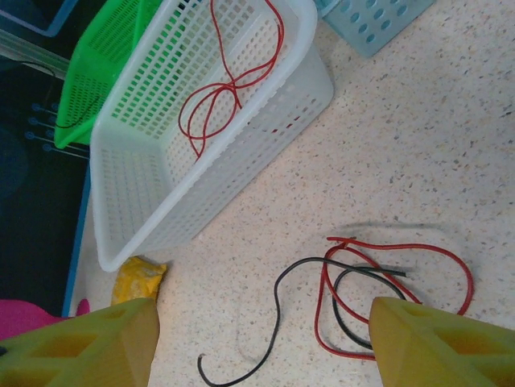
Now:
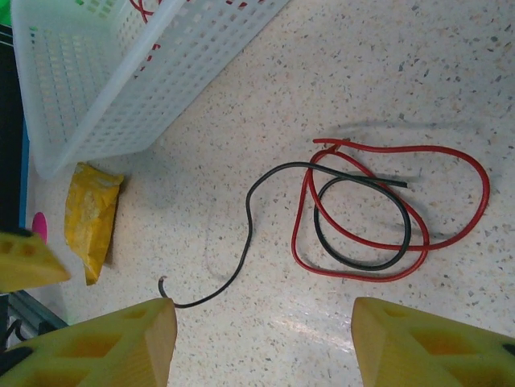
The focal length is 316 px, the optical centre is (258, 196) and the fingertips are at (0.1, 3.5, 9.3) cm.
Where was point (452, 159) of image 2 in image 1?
[440, 253]
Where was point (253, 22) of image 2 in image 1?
[278, 144]
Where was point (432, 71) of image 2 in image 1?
[415, 183]
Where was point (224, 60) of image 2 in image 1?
[254, 172]
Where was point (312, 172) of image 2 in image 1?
[328, 264]
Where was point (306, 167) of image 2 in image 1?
[323, 261]
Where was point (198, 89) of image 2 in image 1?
[233, 195]
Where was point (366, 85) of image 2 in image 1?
[366, 193]
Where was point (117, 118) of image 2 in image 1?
[169, 221]
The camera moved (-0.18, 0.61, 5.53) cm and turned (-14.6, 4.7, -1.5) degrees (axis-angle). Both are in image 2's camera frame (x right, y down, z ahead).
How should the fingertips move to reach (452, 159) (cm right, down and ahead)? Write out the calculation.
Match in image 1: (440, 253)
Lens distortion: small
Without the rotation = (440, 253) rotated by (14.6, -4.7, 1.5) degrees = (404, 175)
Disparity in x = 404 − 452 = -48 px
Pixels from centre = 404 − 258 = 146 px
Depth = (focal length × move right − pixels from centre × move ahead) ÷ disparity = (316 × (-0.18) − 146 × 5.53) ÷ (-48) = (-56.88 − 807.38) ÷ (-48) = -864.26 ÷ (-48) = 18.0 cm
Right of the camera ≈ 11.2 cm
Down from the camera ≈ -2.2 cm
From the fingertips = (right, down, depth) − fingertips = (11.2, -2.2, 18.0) − (0.1, 3.5, 9.3) = (11.1, -5.7, 8.7) cm
If I closed now, would that point be between the fingertips? no
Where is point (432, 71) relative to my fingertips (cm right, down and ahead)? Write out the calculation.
Match in image 1: (415, 183)
Lens distortion: small
Without the rotation = (415, 183) rotated by (14.6, -4.7, 1.5) degrees = (391, 106)
Disparity in x = 391 − 432 = -41 px
Pixels from centre = 391 − 258 = 133 px
Depth = (focal length × move right − pixels from centre × move ahead) ÷ disparity = (316 × (-0.18) − 133 × 5.53) ÷ (-41) = (-56.88 − 735.49) ÷ (-41) = -792.37 ÷ (-41) = 19.3 cm
Right of the camera ≈ 10.8 cm
Down from the camera ≈ -7.7 cm
From the fingertips = (right, down, depth) − fingertips = (10.8, -7.7, 19.3) − (0.1, 3.5, 9.3) = (10.7, -11.2, 10.0) cm
If I closed now, would that point be between the fingertips? no
